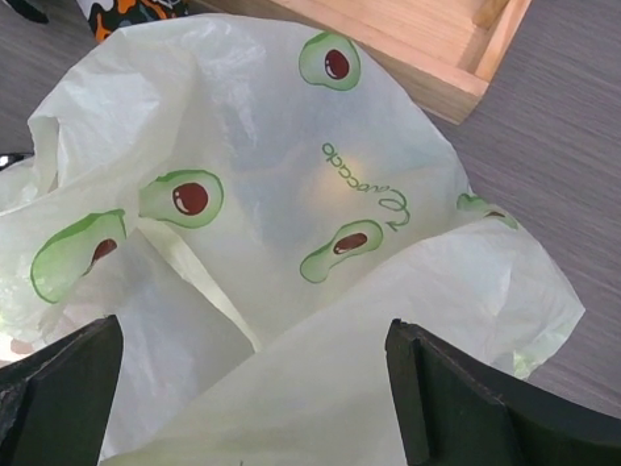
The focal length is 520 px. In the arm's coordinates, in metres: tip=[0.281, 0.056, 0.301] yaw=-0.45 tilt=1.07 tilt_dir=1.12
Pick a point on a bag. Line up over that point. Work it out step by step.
Bag: pixel (234, 188)
Going straight down, the gripper lands at: (259, 358)
Error right in the picture ~ -0.016 m
Error up in the picture ~ 0.104 m
Picture right, in the arm's axes = (cos(yaw), sin(yaw)) = (cos(-0.45), sin(-0.45)) = (0.900, -0.435)
Picture up, in the arm's axes = (-sin(yaw), cos(yaw)) = (0.435, 0.900)
Move = error right * picture right + error up * picture up = -0.016 * (0.900, -0.435) + 0.104 * (0.435, 0.900) = (0.031, 0.101) m
New position = tip + move = (0.281, 0.056) + (0.031, 0.101) = (0.312, 0.157) m
Length of the move = sqrt(0.031**2 + 0.101**2) = 0.106 m
Lined up before moving (within 0.02 m)? 0.106 >= 0.02, so no
